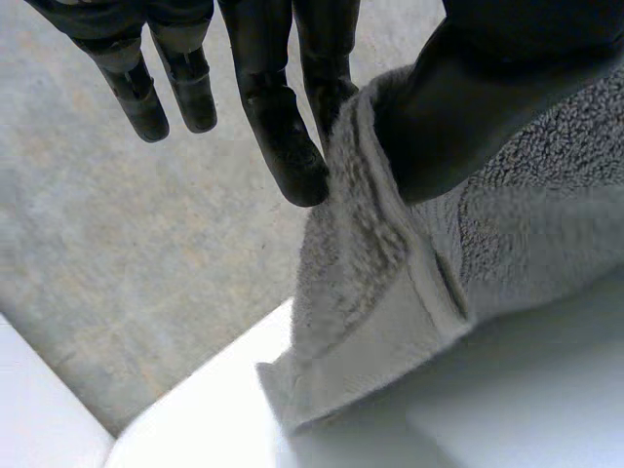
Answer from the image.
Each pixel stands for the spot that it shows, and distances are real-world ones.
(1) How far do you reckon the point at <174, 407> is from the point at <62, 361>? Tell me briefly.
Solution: Around 18.9 centimetres, point to point.
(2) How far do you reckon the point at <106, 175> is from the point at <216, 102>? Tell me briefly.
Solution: Around 20.4 centimetres, point to point.
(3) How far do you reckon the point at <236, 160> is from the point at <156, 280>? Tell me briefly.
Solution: Around 23.1 centimetres, point to point.
